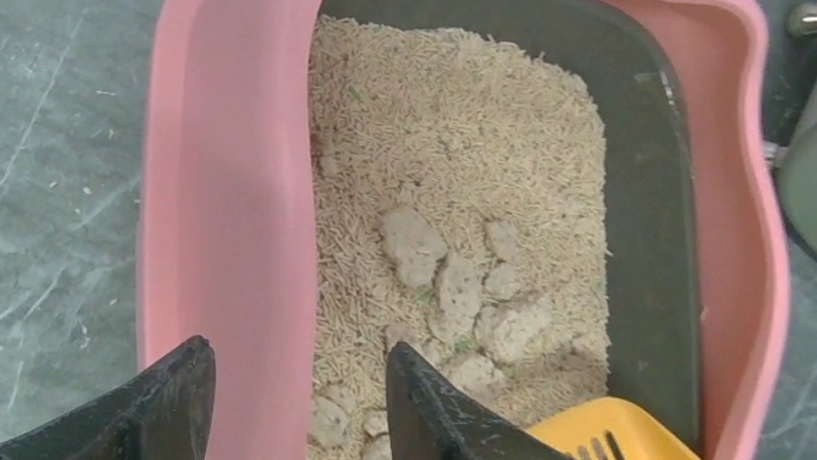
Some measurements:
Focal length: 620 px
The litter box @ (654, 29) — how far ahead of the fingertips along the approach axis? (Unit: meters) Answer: 0.193m.
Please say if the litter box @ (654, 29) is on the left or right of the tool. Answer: Right.
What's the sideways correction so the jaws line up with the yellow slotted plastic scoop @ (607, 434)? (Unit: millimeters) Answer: 132mm right.
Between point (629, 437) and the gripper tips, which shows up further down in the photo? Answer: Point (629, 437).
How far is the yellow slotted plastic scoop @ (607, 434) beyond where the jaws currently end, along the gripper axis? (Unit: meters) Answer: 0.041m.
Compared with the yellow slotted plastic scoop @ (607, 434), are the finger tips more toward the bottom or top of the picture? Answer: Top.
